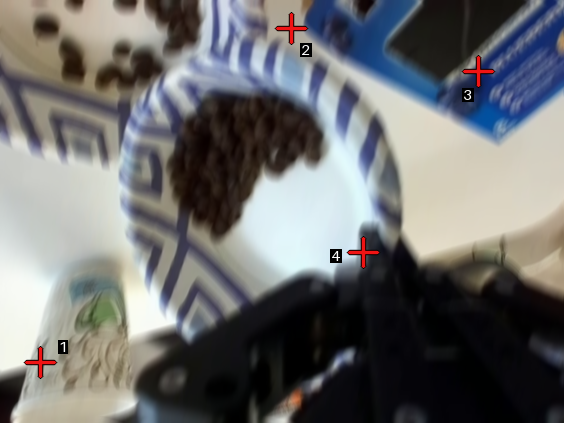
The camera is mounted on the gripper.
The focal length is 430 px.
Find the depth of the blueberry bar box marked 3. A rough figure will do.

23 cm

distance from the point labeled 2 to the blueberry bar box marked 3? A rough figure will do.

10 cm

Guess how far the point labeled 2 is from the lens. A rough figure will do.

24 cm

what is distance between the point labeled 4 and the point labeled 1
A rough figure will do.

30 cm

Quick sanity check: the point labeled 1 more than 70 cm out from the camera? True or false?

false

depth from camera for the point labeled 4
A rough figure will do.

15 cm

